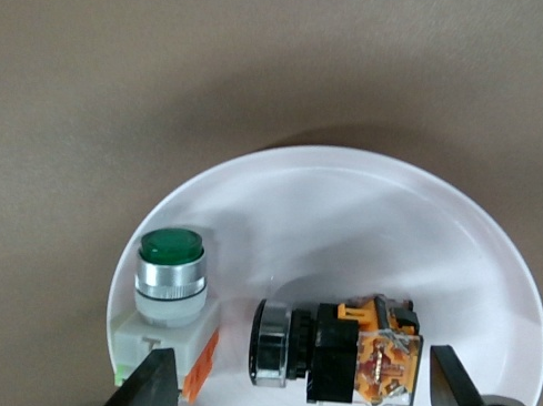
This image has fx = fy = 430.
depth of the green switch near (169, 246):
16.7 cm
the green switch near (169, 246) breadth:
2.3 cm
